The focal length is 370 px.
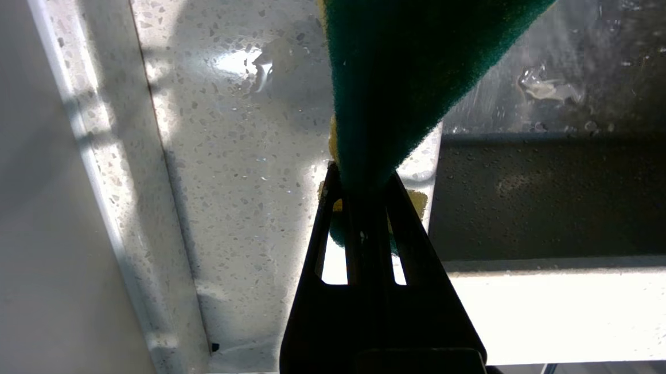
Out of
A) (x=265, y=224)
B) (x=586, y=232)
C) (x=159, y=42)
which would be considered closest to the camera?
(x=159, y=42)

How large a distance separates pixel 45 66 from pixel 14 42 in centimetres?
1.5

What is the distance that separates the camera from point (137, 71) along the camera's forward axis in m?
0.18

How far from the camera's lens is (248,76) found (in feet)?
0.63

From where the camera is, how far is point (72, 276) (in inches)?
5.99

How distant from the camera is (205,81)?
7.55 inches

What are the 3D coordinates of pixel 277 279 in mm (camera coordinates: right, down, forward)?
(-38, 64, 256)

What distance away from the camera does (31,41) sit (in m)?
0.13

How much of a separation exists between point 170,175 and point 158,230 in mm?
34

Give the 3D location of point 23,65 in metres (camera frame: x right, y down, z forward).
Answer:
(-0.109, -0.043, 0.128)

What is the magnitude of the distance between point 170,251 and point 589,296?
0.955ft

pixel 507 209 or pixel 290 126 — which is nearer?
pixel 290 126

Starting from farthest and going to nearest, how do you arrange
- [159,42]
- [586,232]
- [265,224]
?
[586,232] → [265,224] → [159,42]

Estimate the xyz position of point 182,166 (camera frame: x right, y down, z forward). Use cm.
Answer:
(-8.7, -1.2, 21.4)

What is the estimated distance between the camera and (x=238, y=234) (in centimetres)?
23.7

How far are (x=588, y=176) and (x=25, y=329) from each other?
0.45 meters

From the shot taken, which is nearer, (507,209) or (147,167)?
(147,167)

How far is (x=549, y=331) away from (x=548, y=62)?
0.949ft

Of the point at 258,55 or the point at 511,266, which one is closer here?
the point at 258,55

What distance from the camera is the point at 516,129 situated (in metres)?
0.44

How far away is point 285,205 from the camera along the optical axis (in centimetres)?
22.8

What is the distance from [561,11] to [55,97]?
18.08 inches

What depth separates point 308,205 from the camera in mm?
228
